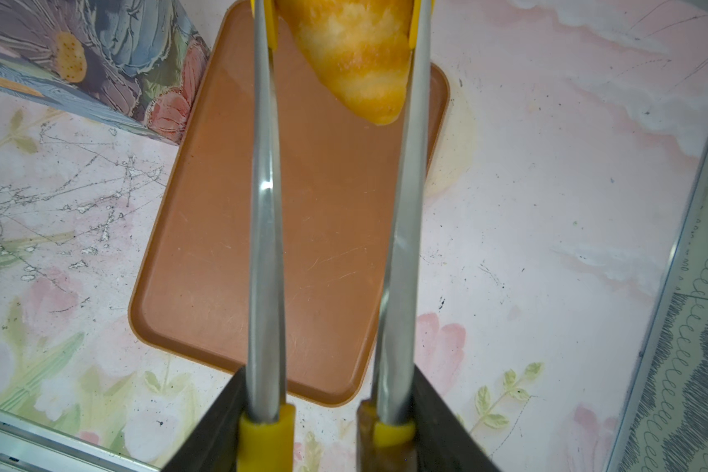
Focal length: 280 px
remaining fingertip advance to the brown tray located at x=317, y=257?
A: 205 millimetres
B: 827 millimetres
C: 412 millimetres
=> A
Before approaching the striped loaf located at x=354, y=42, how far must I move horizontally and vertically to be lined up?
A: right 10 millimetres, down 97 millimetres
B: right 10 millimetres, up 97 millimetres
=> B
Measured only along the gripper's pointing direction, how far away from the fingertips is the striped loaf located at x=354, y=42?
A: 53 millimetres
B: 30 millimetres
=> A
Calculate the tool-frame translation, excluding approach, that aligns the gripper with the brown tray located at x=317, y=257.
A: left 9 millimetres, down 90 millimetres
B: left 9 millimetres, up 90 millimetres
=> A
